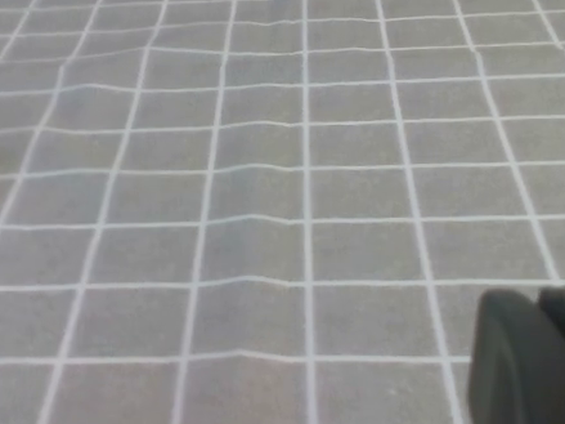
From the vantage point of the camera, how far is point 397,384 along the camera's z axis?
11.23 inches

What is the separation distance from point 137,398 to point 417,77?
0.26 m

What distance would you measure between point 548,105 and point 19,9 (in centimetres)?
35.7

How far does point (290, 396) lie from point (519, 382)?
19.8 cm

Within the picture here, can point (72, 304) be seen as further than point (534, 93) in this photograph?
No

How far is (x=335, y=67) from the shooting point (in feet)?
1.51

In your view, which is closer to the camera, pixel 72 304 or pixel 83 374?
pixel 83 374

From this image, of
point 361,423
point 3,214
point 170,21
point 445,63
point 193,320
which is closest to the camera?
point 361,423

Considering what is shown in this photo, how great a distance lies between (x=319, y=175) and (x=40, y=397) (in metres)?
0.17

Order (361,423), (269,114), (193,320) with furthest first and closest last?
1. (269,114)
2. (193,320)
3. (361,423)

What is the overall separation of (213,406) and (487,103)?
0.24 m

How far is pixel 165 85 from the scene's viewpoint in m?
0.45

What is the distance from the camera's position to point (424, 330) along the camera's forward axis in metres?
0.30

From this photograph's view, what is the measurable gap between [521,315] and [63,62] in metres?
0.42

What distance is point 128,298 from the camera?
32.2 cm

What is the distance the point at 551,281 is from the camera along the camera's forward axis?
0.32m

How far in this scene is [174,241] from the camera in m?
0.35

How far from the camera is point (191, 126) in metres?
0.42

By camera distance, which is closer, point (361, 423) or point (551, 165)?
point (361, 423)

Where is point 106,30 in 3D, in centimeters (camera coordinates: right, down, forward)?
(-11.7, -12.1, 50.8)

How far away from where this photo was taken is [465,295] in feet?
1.04

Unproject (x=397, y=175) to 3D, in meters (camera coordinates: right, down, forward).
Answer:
(0.055, -0.018, 0.379)

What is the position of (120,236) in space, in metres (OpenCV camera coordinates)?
(-0.075, 0.011, 0.352)
